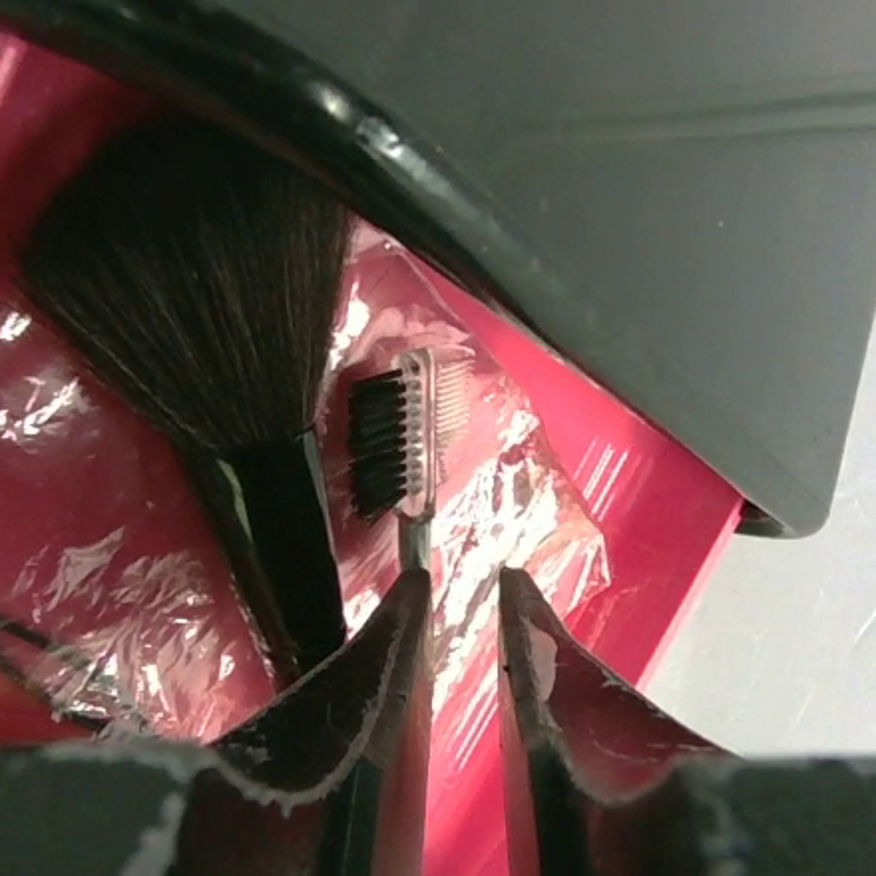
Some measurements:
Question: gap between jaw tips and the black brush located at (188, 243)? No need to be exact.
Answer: 0.08 metres

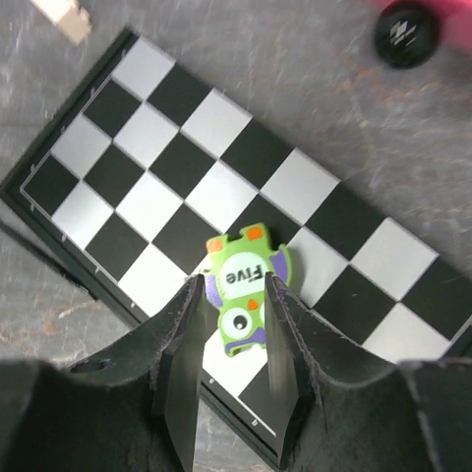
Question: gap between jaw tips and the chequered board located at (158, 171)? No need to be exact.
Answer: 0.16 metres

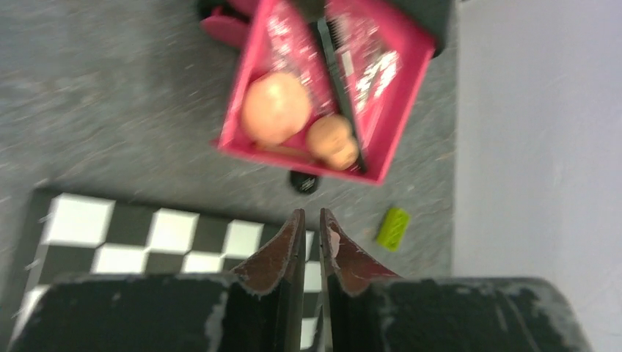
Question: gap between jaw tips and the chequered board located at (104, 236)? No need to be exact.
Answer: 0.21 metres

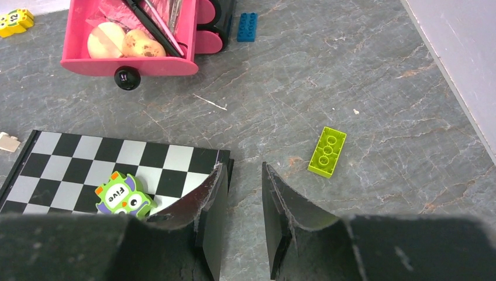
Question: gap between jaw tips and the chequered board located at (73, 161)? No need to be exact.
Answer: 0.32 metres

